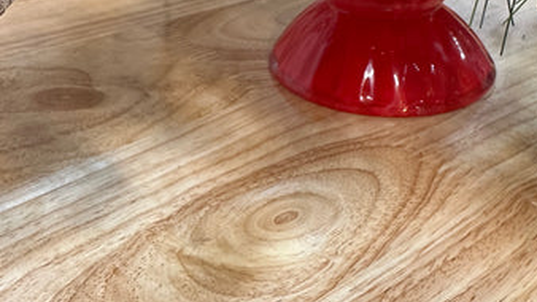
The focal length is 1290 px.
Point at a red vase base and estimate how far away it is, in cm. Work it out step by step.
Location: (383, 53)
Endpoints: (275, 45), (493, 62)
Size in pixels = sqrt((493 - 275)**2 + (62 - 45)**2) = 219 px
Real size ~ 10.2 cm
Distance from the camera = focal length * real size / size in pixels = 1290 * 10.2 / 219 = 60.1 cm
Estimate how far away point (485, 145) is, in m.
0.571
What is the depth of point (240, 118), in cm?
58.6
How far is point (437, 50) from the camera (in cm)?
61.1
